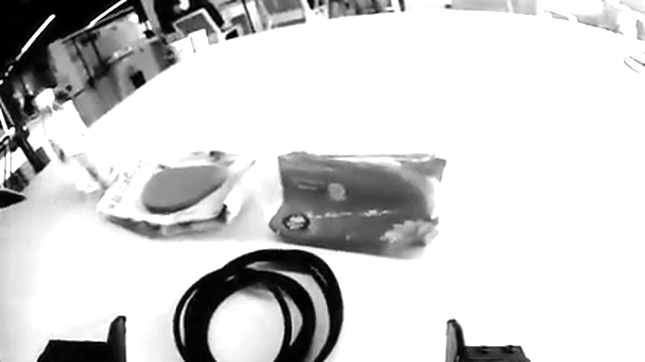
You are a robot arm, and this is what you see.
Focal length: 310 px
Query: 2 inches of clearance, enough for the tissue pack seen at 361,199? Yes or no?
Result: No
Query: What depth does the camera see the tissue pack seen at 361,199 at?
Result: 8.9 inches
